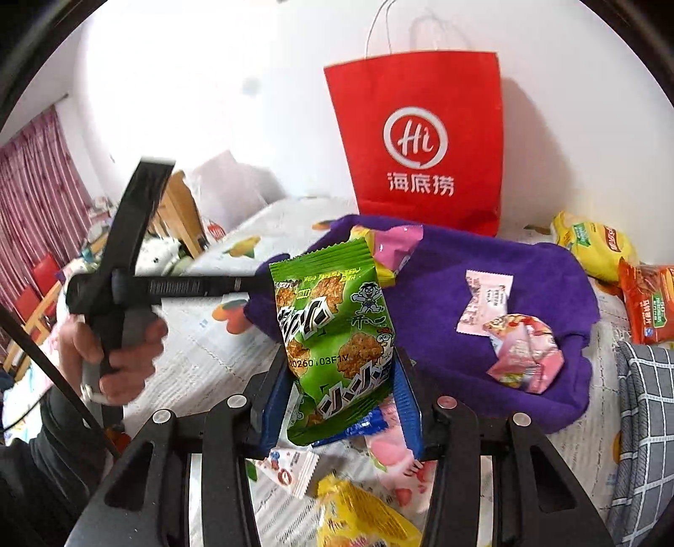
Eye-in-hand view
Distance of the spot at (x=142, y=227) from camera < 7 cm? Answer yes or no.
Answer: No.
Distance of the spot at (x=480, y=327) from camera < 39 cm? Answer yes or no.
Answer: Yes.
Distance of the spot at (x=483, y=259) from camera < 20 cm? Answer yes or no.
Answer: No.
